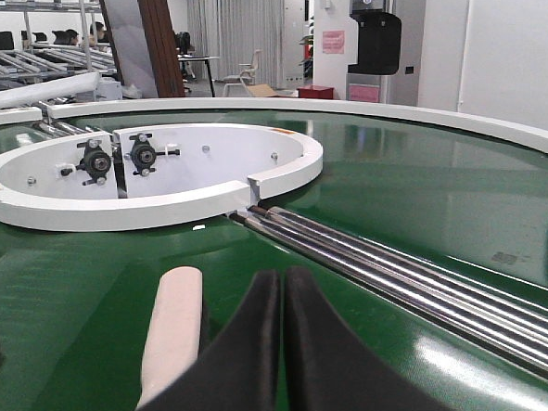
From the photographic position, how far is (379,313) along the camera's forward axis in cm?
44.4

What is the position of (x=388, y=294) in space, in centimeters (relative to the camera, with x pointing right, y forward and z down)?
(11.8, 47.6, 9.1)

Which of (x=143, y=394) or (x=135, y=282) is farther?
(x=135, y=282)

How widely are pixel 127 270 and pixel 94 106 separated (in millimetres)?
1174

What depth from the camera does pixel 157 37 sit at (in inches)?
76.92

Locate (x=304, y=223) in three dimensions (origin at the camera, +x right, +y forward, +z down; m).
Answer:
(0.044, 0.653, 0.025)

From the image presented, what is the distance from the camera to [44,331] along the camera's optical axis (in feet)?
1.402

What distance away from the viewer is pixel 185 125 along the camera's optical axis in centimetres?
115.4

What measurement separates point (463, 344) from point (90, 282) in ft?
1.236

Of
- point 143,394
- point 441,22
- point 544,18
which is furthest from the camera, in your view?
point 441,22

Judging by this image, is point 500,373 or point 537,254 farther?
point 537,254

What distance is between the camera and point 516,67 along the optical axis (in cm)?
301.2

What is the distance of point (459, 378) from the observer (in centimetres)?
35.7

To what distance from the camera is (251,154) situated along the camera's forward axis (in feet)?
3.655

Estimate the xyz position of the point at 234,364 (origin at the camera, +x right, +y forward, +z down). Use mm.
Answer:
(-7, 80, 27)

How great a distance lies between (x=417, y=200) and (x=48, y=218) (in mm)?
542

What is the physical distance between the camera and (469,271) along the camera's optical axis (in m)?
0.518

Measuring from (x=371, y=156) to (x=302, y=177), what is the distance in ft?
0.942

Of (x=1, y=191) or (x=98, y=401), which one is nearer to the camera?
(x=98, y=401)

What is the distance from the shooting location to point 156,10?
191.8cm

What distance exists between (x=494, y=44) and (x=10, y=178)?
316.6 centimetres

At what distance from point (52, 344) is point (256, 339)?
1.271 feet

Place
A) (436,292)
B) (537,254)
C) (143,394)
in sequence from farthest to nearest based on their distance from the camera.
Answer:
(537,254) > (436,292) > (143,394)
